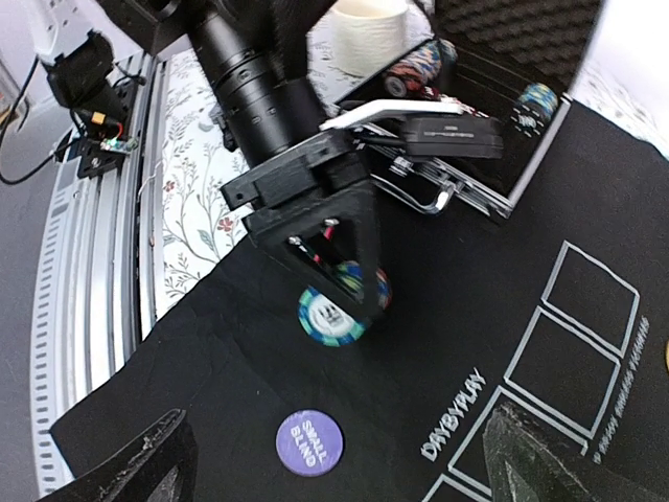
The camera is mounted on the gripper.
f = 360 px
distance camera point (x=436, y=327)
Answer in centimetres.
Close to 26.0 centimetres.
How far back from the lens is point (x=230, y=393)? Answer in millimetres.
Around 243 millimetres.
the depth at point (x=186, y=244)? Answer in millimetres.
Roughly 312 millimetres from the viewpoint.
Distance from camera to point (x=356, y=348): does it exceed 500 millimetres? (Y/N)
N
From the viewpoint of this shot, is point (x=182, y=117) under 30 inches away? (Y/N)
Y
